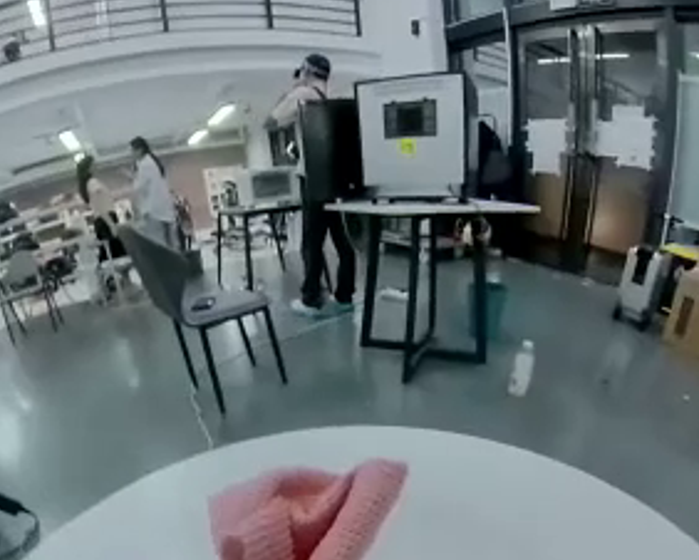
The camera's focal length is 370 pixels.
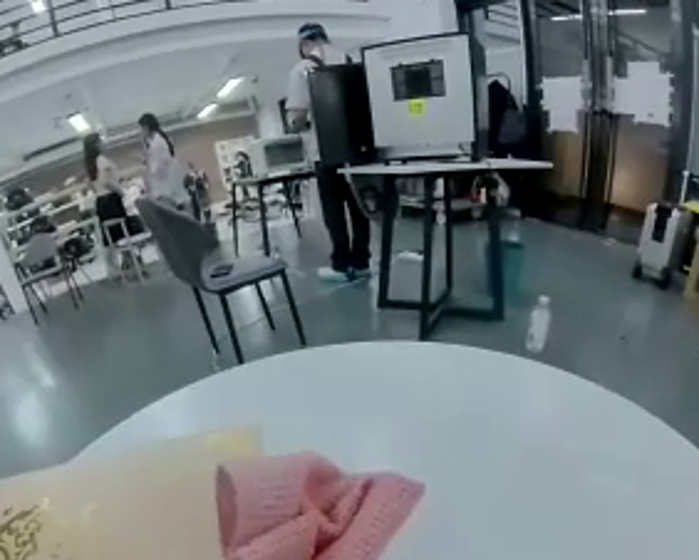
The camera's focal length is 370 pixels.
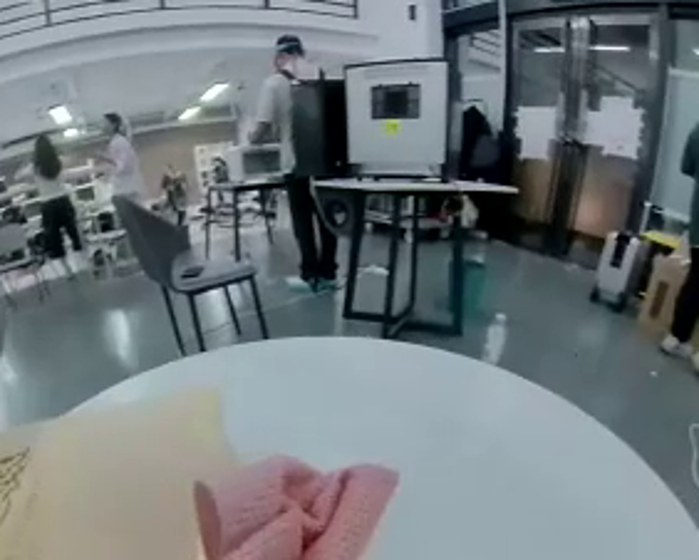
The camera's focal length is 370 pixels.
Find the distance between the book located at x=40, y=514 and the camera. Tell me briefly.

0.12 m.

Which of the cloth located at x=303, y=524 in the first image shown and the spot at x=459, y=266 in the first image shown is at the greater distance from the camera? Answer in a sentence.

The spot at x=459, y=266 in the first image shown is more distant.

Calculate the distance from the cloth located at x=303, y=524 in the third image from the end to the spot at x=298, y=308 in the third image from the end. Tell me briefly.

roughly 2.66 m

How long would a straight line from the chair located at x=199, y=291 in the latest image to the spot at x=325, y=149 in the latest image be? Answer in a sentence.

I get 0.97 m.

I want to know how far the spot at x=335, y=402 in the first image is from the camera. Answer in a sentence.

The depth is 1.57 m.

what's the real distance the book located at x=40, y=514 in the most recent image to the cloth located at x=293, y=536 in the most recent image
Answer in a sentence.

The distance is about 0.16 m.

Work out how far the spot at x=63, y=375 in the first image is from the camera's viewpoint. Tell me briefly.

2.01 m or so.

